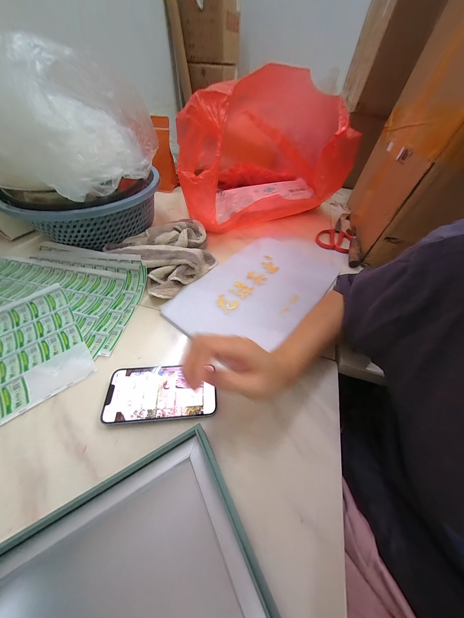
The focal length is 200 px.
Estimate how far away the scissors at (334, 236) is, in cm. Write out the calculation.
Opposite edges: (342, 215), (342, 253)
Real size across the view: about 11.0 cm
Apparent size = 253 - 215 = 38 px
Distance from the camera = focal length * real size / apparent size = 200 * 11.0 / 38 = 57.9 cm
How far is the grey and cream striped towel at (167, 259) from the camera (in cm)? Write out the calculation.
Opposite edges: (109, 252), (191, 219)
Real size across the view: about 19.5 cm
Apparent size = sqrt((191 - 109)^2 + (252 - 219)^2) = 88 px
Distance from the camera = focal length * real size / apparent size = 200 * 19.5 / 88 = 44.3 cm
